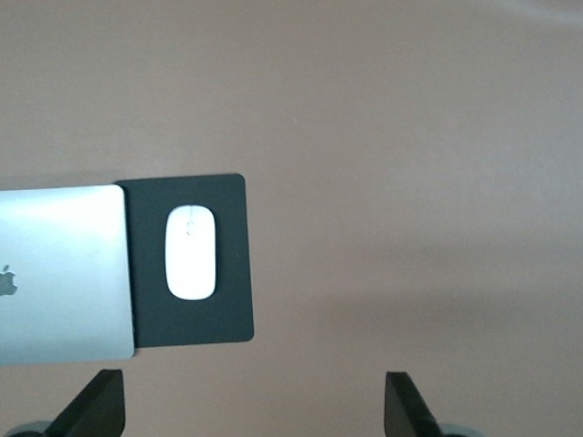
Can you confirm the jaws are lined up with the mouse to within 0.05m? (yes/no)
No
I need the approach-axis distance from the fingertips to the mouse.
0.374m
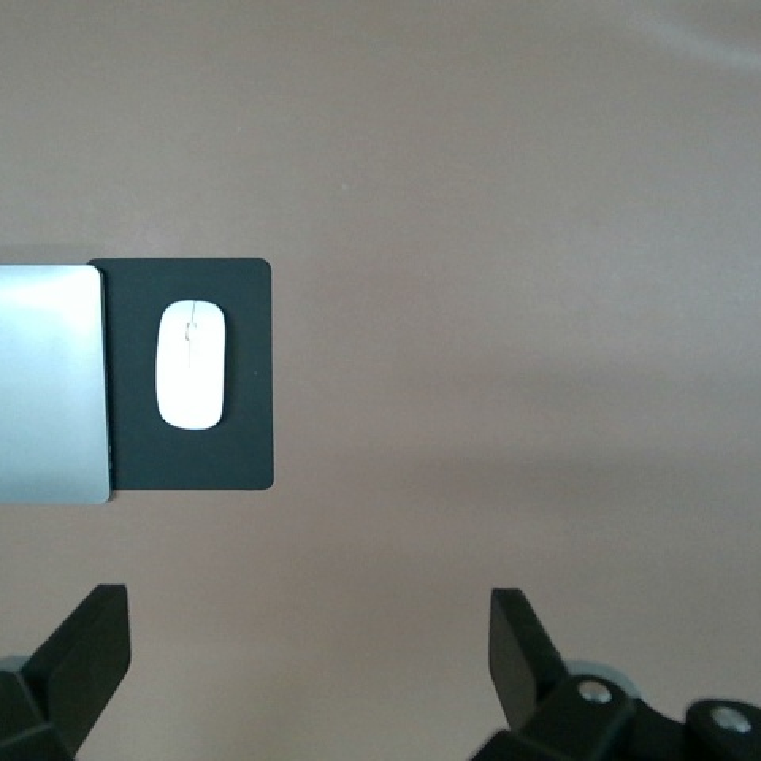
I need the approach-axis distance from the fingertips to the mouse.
0.377m
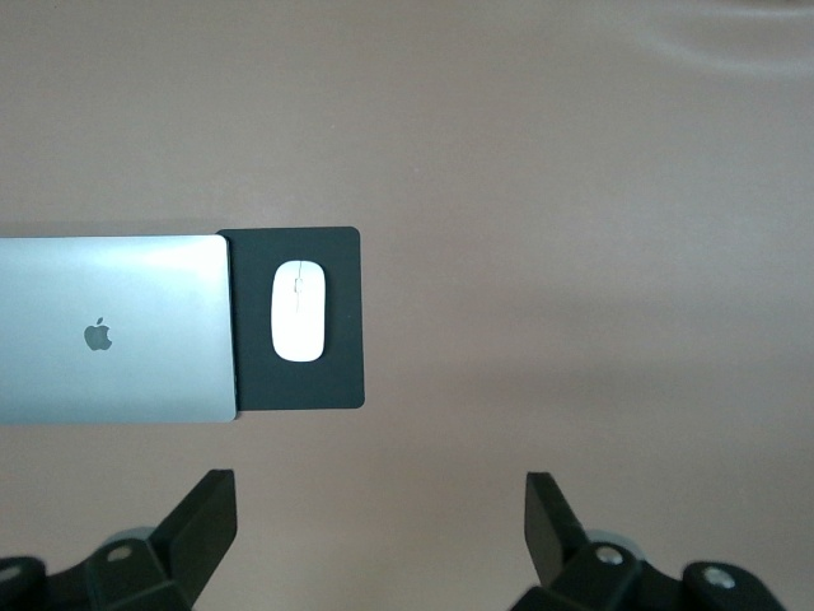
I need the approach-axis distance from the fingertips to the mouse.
0.386m
